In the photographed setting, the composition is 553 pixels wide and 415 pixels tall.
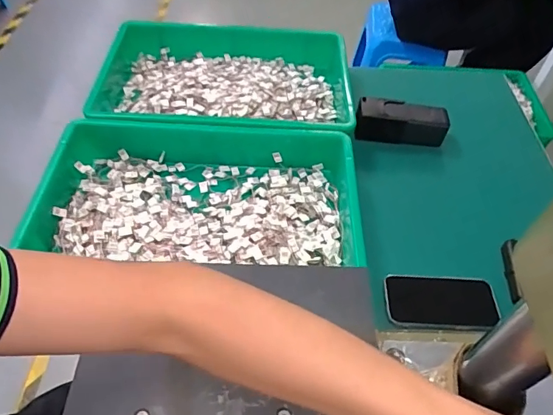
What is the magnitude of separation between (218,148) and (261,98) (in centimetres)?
14.2

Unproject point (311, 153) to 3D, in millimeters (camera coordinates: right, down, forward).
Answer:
(56, -89, 729)

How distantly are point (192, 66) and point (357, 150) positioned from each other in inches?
14.11

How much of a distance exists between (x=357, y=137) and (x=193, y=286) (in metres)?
0.576

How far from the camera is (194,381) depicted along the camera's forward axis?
43.3 cm

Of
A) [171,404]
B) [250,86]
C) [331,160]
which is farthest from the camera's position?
[250,86]

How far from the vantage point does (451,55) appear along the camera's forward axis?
5.195 ft

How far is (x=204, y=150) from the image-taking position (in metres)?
0.725

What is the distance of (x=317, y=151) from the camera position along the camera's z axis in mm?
727

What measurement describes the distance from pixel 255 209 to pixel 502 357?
41.7 cm

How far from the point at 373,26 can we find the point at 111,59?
3.680 feet

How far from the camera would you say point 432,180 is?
75.4 centimetres

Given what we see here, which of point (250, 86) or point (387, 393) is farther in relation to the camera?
point (250, 86)

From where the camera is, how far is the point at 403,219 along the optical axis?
0.694 metres

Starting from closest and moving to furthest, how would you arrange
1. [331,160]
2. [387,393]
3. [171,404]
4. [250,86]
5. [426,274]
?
1. [387,393]
2. [171,404]
3. [426,274]
4. [331,160]
5. [250,86]

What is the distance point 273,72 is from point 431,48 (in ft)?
2.969

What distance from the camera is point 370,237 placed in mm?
669

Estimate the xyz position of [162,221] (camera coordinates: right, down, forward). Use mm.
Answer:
(-165, 21, 647)

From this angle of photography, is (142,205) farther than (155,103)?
No

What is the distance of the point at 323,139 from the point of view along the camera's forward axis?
28.25 inches

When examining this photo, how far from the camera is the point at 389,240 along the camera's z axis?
665mm

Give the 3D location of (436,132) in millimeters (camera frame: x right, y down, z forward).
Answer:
(284, -133, 796)

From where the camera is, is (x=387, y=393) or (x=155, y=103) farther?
(x=155, y=103)
